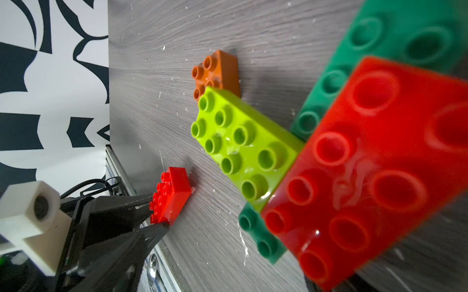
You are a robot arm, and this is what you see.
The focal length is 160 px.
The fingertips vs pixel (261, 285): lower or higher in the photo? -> higher
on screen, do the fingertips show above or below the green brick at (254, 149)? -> below
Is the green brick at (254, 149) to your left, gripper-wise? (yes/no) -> no
